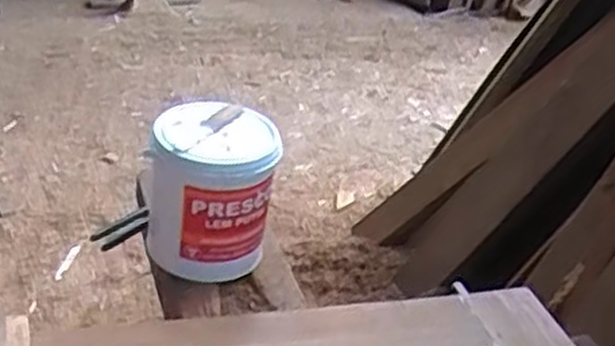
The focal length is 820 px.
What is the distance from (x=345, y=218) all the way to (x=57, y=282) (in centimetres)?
97.8

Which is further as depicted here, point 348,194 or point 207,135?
point 348,194

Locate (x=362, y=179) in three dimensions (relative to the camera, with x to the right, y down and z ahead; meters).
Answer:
(0.191, 0.025, 2.963)

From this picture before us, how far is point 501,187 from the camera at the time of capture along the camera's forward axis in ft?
6.740

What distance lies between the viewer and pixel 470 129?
222.0 centimetres

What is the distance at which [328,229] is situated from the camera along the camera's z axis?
8.780 feet

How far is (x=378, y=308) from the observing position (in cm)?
115.2

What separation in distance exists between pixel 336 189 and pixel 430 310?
5.742 ft

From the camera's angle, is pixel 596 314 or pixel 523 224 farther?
pixel 523 224

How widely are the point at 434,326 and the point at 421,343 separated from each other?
0.140 feet

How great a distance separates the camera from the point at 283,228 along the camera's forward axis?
2.606m

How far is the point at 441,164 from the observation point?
228.5 centimetres

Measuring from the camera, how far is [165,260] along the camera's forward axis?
3.872ft

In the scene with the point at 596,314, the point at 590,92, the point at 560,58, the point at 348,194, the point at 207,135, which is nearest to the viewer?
the point at 207,135

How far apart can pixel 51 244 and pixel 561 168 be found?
4.888 feet

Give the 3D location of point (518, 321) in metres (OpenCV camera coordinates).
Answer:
(0.287, 0.205, 1.166)

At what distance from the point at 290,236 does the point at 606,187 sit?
1.146m

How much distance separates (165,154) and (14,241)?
146.9 cm

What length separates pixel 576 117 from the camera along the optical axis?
1.846m

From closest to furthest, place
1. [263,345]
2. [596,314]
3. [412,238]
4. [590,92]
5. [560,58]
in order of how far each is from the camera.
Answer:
[263,345] → [596,314] → [590,92] → [560,58] → [412,238]

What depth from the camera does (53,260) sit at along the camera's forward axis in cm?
236.4

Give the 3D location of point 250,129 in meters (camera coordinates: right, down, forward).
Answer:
(-0.083, -0.062, 1.182)

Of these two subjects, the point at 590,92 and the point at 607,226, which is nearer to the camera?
the point at 607,226
